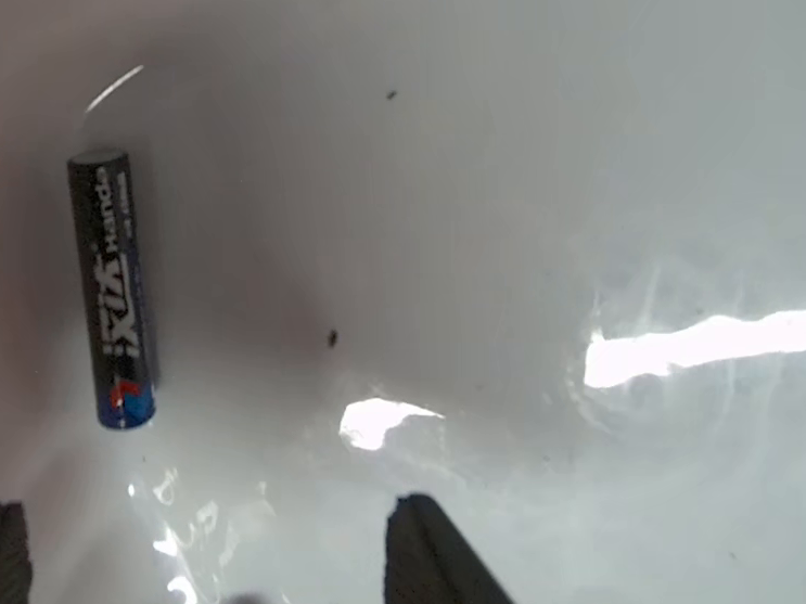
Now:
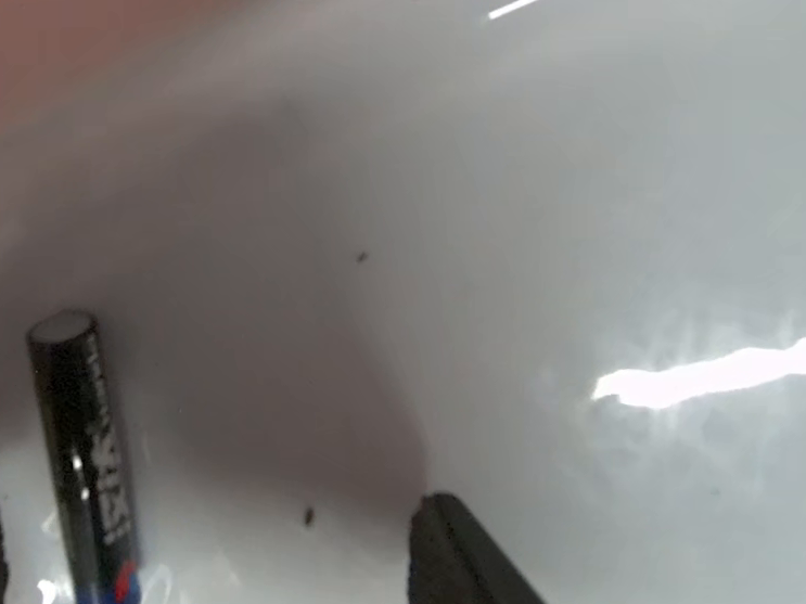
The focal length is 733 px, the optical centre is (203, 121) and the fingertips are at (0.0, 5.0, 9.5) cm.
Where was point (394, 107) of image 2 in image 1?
out of view
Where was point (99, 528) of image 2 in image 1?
[102, 343]
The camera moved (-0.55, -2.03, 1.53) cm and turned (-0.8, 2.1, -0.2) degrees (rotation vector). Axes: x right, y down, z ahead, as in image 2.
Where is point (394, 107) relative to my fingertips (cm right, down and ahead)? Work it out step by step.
Match in image 1: out of view, so can't triangulate
Depth: about 8.8 cm
Right of the camera = (x - centre x) * depth / focal length = (394 - 203) * 8.8 / 733 = 2.3 cm
Down from the camera = (y - centre y) * depth / focal length = (107 - 121) * 8.8 / 733 = -0.2 cm
From the fingertips = (right, down, depth) - fingertips = (2.3, -0.2, 8.8) - (0.0, 5.0, 9.5) = (2.3, -5.2, -0.7) cm
If I closed now, would that point be between the fingertips? no
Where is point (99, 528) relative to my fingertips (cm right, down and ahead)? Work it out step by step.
Match in image 1: (102, 343)
Lens distortion: small
Without the rotation = (102, 343) rotated by (0.8, -2.1, 0.2) degrees = (74, 333)
Disparity in y = 333 - 528 = -195 px
Pixels from centre = 333 - 121 = 212 px
Depth = (focal length * move down - pixels from centre * move ahead) / disparity = (733 * (-2.03) - 212 * 1.53) / (-195) = (-1487.99 - 324.36) / (-195) = -1812.35 / (-195) = 9.3 cm
Right of the camera: about -1.3 cm
Down from the camera: about 4.8 cm
From the fingertips = (right, down, depth) - fingertips = (-1.3, 4.8, 9.3) - (0.0, 5.0, 9.5) = (-1.3, -0.2, -0.2) cm
If I closed now, would that point be between the fingertips? yes
